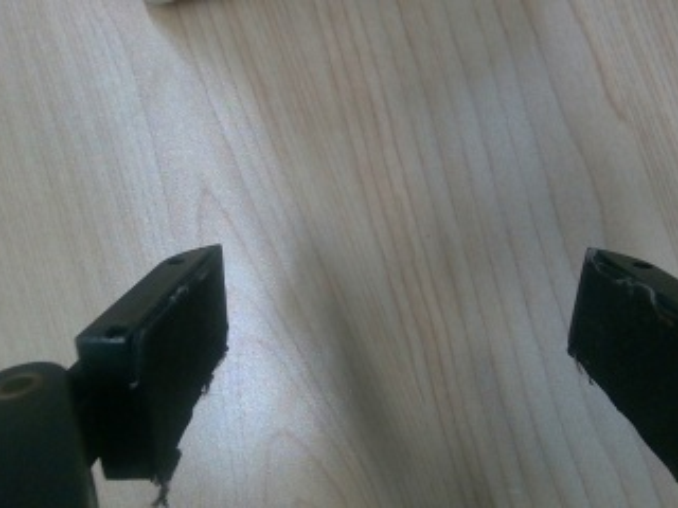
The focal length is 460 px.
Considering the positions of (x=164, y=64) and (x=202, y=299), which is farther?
(x=164, y=64)

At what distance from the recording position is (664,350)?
2.81 inches

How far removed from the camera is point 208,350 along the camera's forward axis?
0.301ft

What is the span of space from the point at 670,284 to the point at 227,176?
0.116 metres

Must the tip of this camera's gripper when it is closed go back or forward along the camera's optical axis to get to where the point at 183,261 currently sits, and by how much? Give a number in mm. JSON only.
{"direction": "back", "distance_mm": 22}

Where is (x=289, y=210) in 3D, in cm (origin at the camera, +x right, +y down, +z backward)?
(-1.5, -1.3, -14.1)

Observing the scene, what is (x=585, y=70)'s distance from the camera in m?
0.139

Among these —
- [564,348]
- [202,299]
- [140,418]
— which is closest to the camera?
[140,418]

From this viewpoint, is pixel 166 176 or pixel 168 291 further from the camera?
pixel 166 176

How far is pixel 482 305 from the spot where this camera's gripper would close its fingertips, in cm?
4.1

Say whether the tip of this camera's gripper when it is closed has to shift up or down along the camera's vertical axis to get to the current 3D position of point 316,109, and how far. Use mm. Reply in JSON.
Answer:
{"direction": "up", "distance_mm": 51}

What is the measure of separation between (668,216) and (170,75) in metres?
0.159

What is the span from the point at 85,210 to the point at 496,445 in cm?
14.4

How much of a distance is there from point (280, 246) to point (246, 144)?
3.3 centimetres

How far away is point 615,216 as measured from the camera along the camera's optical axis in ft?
0.450

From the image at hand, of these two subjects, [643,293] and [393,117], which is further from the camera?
[393,117]

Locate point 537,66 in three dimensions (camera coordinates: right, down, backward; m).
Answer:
(0.061, -0.058, -0.140)

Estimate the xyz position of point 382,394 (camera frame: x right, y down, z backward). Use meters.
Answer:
(0.013, 0.042, -0.138)

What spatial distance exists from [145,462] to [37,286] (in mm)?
100

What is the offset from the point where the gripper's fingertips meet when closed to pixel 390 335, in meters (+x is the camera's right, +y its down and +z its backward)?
(0.003, 0.018, -0.026)

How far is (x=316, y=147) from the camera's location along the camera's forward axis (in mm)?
141

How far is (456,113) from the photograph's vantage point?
0.140 m

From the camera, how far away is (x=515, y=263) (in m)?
0.138

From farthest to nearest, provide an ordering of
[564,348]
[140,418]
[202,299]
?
1. [564,348]
2. [202,299]
3. [140,418]

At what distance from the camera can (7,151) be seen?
0.476 ft

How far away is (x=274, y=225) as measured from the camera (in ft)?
0.463

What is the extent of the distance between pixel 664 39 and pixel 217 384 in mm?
173
